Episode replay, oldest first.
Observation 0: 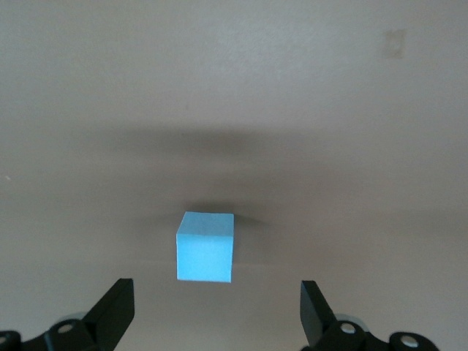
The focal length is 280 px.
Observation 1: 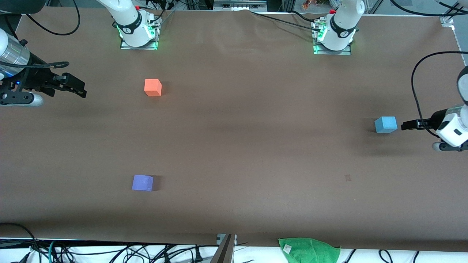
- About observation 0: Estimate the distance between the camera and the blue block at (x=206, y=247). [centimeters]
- 29.9 cm
